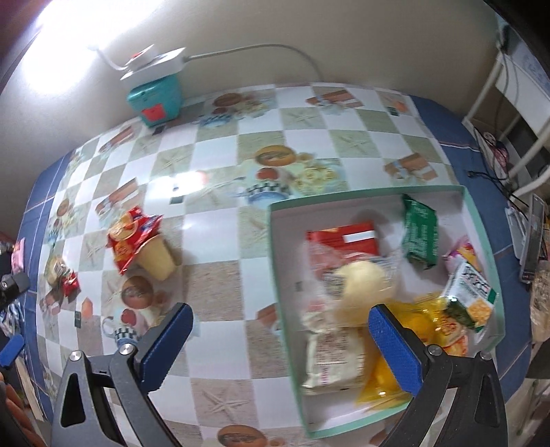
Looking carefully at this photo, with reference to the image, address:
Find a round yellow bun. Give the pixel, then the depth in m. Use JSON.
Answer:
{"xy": [361, 289], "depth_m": 0.143}

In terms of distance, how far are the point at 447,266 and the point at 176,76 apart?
0.519 m

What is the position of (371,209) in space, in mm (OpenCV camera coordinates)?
(106, -38, 226)

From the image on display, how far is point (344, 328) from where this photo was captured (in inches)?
6.69

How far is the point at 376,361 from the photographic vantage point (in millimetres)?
161

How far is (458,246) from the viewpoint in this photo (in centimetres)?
18.7

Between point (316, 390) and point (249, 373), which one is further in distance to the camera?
point (249, 373)

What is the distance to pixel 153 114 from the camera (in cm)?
27.3

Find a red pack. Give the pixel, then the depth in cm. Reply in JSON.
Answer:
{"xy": [344, 239], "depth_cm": 19.0}

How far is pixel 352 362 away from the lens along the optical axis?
6.22 inches

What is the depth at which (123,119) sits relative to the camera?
0.312 meters

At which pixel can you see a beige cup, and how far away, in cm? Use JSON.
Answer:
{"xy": [156, 258], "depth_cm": 18.7}

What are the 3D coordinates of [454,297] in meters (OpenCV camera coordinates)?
(0.165, 0.052, 0.142)

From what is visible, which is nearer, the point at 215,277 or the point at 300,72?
the point at 215,277

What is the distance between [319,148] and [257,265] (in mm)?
176

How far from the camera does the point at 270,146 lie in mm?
266

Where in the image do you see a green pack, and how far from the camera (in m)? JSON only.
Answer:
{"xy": [420, 236], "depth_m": 0.190}

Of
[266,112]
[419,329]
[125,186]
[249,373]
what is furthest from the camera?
[266,112]

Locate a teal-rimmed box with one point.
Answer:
[476, 220]

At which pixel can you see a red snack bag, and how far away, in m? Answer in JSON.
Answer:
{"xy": [132, 236], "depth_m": 0.181}

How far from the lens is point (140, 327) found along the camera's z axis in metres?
0.188

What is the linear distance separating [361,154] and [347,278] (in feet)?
0.654

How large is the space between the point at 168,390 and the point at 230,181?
0.842 ft
